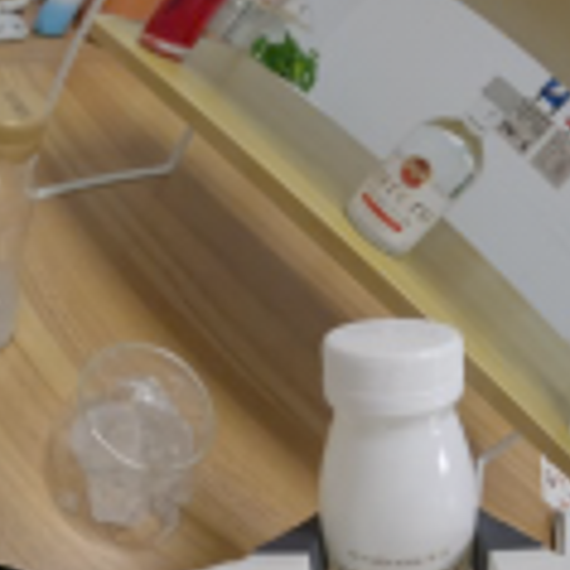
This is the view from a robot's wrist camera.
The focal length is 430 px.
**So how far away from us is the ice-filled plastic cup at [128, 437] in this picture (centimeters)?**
about 17.3 cm

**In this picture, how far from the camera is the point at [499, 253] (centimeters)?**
about 180.6 cm

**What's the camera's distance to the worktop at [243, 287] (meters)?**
about 0.396 m

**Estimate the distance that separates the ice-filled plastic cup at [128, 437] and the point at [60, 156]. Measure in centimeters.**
about 31.7 cm

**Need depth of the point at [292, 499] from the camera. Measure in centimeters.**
about 25.3 cm

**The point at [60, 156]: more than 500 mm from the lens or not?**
no

